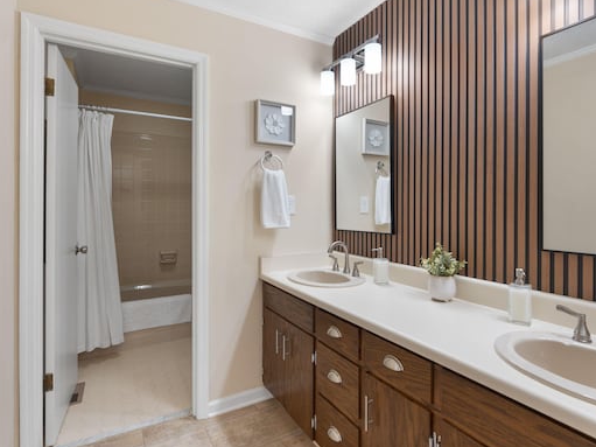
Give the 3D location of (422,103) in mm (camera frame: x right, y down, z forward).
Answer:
(672, -642, 1718)

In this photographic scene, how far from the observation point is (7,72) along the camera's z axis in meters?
1.40

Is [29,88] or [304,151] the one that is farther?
[304,151]

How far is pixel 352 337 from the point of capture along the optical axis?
1.37 metres

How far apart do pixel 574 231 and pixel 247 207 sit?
1.68 meters

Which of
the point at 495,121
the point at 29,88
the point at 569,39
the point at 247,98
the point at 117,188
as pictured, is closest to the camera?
the point at 569,39

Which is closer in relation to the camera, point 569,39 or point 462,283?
point 569,39

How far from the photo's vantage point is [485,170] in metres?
1.41

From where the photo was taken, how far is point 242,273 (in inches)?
85.0

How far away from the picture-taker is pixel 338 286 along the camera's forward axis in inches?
69.4

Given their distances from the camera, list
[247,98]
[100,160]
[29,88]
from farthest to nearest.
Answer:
[100,160], [247,98], [29,88]

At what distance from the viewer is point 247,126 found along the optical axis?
2.14 metres

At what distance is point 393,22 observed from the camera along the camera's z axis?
1.89 m

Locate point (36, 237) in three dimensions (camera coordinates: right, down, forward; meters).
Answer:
(-1.25, 0.07, 1.68)

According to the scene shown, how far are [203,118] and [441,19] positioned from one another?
1.40 m

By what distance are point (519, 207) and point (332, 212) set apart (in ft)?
4.32

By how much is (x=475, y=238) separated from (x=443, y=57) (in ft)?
2.98

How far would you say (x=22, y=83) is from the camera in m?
1.63

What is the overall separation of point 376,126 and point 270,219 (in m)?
0.88

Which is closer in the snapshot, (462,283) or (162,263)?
(462,283)

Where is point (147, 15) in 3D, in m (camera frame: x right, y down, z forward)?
(-0.83, -1.15, 1.88)

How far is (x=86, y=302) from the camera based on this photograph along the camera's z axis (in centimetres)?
271

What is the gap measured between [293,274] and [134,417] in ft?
4.09
